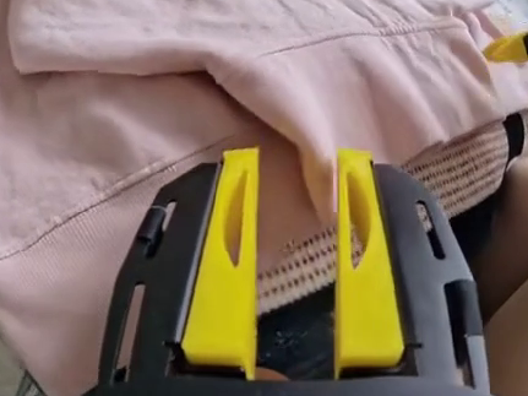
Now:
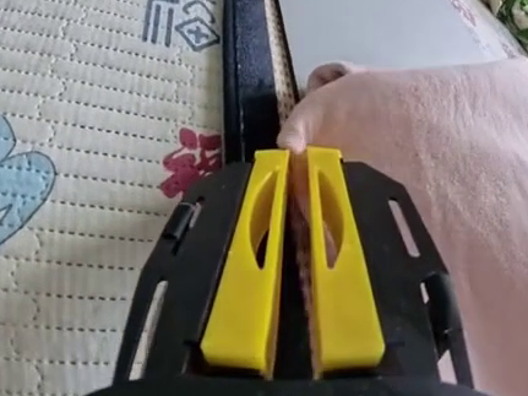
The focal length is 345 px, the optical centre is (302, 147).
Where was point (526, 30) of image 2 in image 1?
out of view
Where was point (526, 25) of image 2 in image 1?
out of view
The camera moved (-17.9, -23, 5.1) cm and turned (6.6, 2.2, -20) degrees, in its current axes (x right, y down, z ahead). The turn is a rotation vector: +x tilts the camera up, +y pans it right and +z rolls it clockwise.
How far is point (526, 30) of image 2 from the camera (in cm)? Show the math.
Same point in image 1: out of view, so can't triangulate
Estimated depth ≈ 133.8 cm
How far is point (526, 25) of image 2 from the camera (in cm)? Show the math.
Same point in image 1: out of view, so can't triangulate
Estimated depth ≈ 130.9 cm
